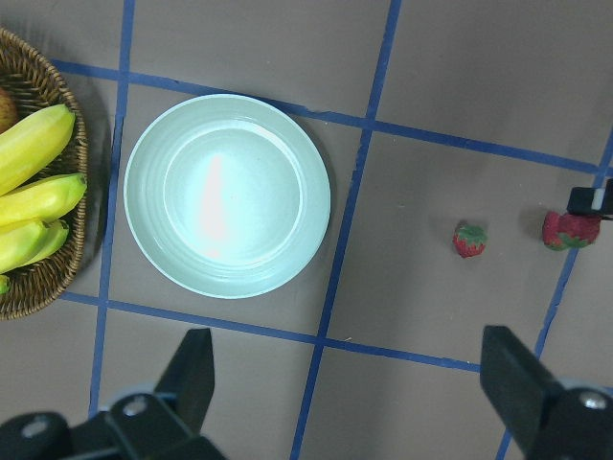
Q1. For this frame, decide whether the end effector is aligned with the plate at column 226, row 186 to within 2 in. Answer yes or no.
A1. No.

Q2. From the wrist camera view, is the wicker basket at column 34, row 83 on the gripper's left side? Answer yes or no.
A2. Yes.

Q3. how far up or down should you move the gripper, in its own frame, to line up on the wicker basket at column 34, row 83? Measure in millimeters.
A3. Up: 117 mm.

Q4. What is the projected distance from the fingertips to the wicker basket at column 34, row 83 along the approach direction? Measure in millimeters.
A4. 278 mm.

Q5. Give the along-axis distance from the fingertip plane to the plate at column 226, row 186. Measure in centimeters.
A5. 29.1 cm.

